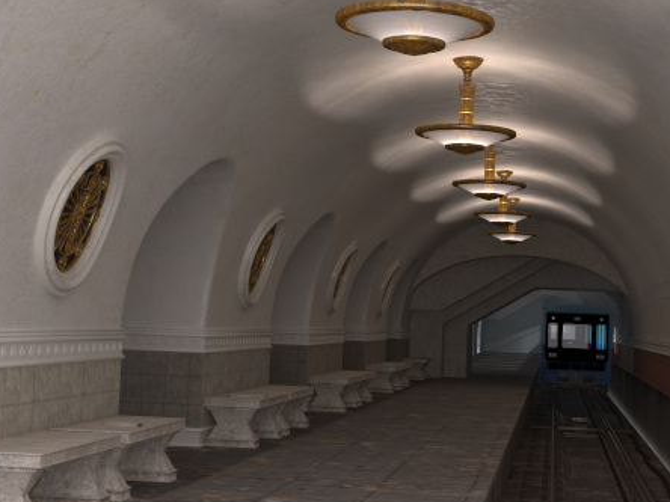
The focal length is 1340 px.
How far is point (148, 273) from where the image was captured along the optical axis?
1427 centimetres

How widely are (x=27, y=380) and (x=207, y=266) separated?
4.75 m

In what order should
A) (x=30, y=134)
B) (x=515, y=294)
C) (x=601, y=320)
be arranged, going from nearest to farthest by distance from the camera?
(x=30, y=134) → (x=515, y=294) → (x=601, y=320)

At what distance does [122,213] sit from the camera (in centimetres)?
1090

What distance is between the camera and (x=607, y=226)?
25371mm

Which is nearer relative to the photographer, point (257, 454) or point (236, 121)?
point (236, 121)

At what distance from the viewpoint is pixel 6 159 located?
27.8ft

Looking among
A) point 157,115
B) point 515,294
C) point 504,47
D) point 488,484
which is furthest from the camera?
point 515,294

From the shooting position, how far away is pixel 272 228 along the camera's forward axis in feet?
52.1

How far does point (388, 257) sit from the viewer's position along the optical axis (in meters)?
26.1

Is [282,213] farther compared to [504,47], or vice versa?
[282,213]

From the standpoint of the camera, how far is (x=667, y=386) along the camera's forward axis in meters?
22.5

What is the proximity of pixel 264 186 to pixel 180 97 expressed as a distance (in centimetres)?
411

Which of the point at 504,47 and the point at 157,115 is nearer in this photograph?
the point at 157,115

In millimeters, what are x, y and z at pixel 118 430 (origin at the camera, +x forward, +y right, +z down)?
(9955, -1578, 1311)

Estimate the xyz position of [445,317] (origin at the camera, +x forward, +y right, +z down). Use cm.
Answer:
(3394, 282, 168)

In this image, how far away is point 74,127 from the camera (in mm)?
9178

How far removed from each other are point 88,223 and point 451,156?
418 inches

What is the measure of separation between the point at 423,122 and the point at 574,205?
9.72 metres

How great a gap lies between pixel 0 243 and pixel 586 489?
14153 mm

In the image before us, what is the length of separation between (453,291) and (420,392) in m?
7.16

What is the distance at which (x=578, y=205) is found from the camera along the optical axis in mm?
25311

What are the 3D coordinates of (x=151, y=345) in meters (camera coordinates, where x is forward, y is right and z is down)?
(14.25, -1.92, 1.00)
